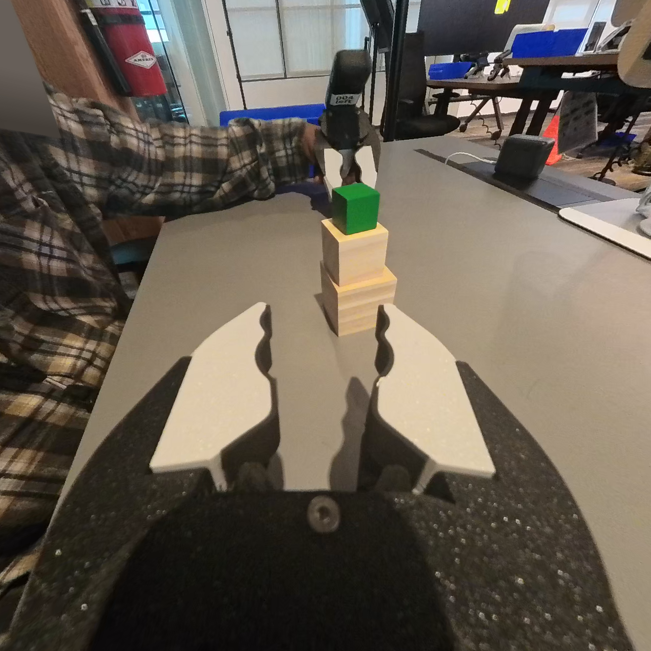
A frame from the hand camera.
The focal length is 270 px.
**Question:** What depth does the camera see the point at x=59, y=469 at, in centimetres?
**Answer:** Estimated at 22.4 centimetres.

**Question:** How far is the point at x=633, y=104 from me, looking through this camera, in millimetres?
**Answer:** Approximately 2669 millimetres.

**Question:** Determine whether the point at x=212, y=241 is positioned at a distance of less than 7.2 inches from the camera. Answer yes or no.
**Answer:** No.

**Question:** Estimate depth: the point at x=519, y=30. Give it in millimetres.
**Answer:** About 2152 millimetres.

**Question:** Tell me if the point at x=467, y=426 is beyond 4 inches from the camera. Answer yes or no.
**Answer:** No.

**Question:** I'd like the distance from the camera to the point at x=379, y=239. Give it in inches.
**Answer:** It's roughly 7.8 inches from the lens.

